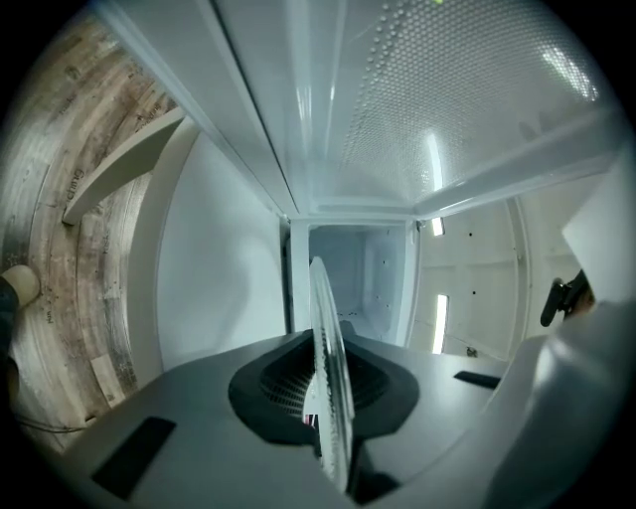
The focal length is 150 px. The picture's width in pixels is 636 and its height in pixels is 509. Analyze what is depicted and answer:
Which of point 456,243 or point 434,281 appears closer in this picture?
point 456,243

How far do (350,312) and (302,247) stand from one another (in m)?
0.354

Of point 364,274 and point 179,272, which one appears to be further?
point 364,274

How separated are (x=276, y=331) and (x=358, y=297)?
35.8 cm

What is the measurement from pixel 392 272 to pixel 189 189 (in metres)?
0.373

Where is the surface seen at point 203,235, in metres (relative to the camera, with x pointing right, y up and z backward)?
(-0.069, 0.013, -0.076)

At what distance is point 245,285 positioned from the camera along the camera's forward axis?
0.132 m

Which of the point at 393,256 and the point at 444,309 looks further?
the point at 444,309

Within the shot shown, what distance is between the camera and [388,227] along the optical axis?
11.99 inches

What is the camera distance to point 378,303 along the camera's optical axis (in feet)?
1.359

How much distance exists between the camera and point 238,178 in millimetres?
109

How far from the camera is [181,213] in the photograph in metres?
0.057

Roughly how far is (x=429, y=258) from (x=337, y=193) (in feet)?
13.652

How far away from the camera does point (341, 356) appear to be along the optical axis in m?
0.084

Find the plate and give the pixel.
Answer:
[328,348]

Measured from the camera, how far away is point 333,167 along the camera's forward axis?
107 millimetres

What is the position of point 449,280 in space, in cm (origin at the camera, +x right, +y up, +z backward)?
(282.6, -50.9, -262.7)

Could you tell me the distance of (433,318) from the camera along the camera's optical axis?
2945mm
